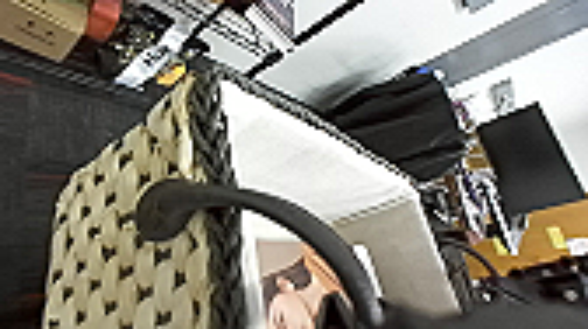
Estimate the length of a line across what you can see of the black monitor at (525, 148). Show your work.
Real size: about 55.3 cm
Edge pixels: (513, 112), (545, 205)
Size in the image = sqrt((545 - 513)^2 + (205 - 112)^2) = 98 px
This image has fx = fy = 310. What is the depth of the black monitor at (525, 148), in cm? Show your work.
Distance from the camera = focal length * real size / size in the image = 310 * 55.3 / 98 = 174.9 cm
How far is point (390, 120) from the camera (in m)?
1.531
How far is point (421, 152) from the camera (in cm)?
141.5
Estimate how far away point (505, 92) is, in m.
2.286
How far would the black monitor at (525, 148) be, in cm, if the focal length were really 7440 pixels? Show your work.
Distance from the camera = focal length * real size / size in the image = 7440 * 55.3 / 98 = 4198.3 cm
